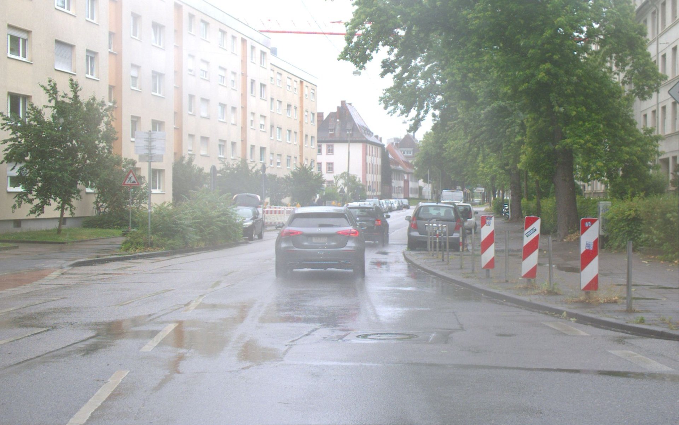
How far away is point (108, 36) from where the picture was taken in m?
60.2

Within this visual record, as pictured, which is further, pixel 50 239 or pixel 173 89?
pixel 173 89

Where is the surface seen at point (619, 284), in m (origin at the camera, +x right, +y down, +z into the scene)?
(3.88, 1.04, 16.67)

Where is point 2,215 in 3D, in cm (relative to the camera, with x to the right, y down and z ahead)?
(-1342, 28, 4856)

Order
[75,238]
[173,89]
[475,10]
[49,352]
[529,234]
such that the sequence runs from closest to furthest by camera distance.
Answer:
[49,352] → [529,234] → [475,10] → [75,238] → [173,89]

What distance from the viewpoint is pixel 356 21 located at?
4486 cm

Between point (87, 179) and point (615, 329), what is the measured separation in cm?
3417

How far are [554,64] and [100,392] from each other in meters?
30.8

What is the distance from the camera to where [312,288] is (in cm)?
2298

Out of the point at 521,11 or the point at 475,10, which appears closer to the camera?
the point at 475,10

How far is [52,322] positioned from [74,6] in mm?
43034

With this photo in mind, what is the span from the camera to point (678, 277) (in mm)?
16480

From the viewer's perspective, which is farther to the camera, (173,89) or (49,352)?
(173,89)

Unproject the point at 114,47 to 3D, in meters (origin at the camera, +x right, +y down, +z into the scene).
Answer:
(-11.18, -7.99, 60.76)

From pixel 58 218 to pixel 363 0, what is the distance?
1887 cm

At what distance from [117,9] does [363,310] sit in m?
41.6

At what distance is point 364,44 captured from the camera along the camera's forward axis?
44.4 metres

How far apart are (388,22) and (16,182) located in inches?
730

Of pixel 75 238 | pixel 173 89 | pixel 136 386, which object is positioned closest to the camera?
pixel 136 386

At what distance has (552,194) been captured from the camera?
19.8m

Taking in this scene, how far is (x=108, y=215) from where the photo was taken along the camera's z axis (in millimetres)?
57261

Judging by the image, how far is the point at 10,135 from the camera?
4918cm

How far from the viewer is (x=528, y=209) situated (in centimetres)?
1987
